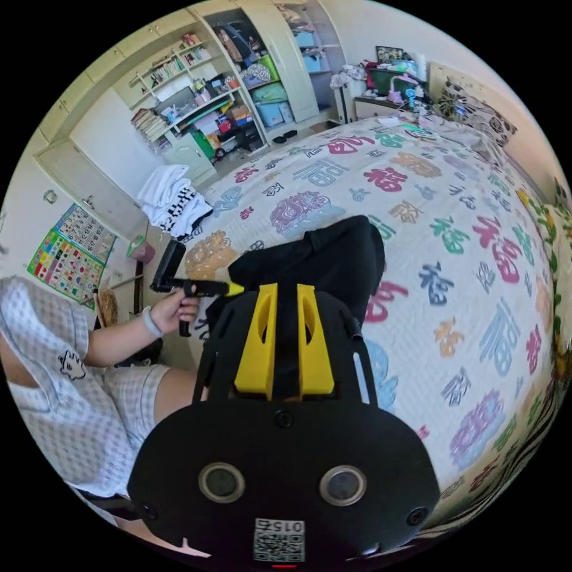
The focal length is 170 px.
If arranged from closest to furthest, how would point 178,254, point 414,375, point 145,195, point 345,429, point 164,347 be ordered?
point 345,429
point 414,375
point 178,254
point 145,195
point 164,347

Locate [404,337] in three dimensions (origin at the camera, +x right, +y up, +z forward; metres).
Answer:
(0.203, -0.079, 0.232)

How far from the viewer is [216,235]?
18.95 inches

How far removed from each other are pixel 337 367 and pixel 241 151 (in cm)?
269.7

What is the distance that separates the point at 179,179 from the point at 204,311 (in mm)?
437

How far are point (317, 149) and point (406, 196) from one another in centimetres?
40.6

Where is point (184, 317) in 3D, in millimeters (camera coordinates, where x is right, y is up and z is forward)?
(-215, -59, 323)

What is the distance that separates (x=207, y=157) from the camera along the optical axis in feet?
5.43

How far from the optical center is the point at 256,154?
1668mm

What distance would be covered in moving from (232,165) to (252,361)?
243.5 cm

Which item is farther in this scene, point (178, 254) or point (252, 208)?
point (252, 208)

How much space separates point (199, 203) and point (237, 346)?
59.1cm

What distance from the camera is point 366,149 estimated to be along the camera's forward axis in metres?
0.45

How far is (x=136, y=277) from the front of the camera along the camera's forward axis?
4.558ft

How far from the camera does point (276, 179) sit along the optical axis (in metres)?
0.50

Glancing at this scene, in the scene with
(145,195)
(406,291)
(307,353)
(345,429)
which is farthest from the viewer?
(145,195)

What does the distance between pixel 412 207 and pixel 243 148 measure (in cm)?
241.5

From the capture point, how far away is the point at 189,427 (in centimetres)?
3.9

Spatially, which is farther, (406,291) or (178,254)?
(178,254)

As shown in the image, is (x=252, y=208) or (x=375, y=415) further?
(x=252, y=208)

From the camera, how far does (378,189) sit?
36.4 cm

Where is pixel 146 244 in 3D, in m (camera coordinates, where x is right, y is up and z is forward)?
(-1.520, 0.508, 1.446)

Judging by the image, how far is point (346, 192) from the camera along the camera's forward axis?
1.274 ft
